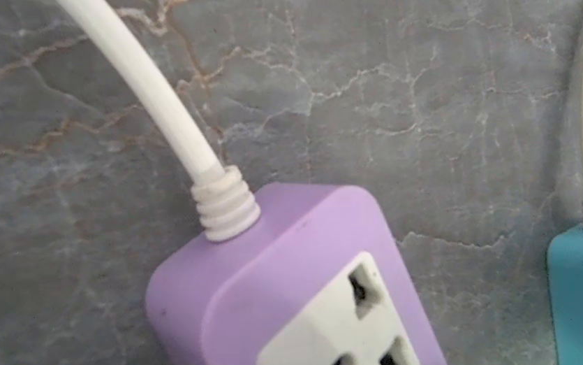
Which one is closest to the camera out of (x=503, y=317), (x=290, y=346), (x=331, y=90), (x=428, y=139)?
(x=290, y=346)

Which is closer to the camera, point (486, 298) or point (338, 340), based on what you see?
point (338, 340)

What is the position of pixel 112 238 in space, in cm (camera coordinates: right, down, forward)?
(-4.0, 1.1, 10.3)

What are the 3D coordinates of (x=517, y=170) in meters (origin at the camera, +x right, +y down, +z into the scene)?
(0.088, -0.005, 0.190)

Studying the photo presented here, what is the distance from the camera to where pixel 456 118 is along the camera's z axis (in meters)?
0.170

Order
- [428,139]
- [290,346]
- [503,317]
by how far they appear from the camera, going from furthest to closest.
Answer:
1. [503,317]
2. [428,139]
3. [290,346]

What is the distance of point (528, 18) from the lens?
0.196m

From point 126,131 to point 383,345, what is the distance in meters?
0.072

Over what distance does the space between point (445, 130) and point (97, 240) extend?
11.9 centimetres

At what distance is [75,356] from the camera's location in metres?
0.099

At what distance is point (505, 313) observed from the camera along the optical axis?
18.4cm

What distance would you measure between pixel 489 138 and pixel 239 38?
0.352 ft

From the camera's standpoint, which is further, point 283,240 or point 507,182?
point 507,182

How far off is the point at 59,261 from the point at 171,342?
0.028 meters

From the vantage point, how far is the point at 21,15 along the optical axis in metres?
0.093

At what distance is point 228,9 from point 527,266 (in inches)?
5.93

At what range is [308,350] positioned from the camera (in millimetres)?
94

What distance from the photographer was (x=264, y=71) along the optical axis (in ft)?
0.412

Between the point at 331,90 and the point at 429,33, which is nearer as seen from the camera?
the point at 331,90

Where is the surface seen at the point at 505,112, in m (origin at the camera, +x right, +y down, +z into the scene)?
(0.082, -0.025, 0.186)

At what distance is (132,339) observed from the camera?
0.347ft

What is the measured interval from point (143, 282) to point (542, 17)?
19.0 cm

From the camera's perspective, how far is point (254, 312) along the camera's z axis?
0.088m
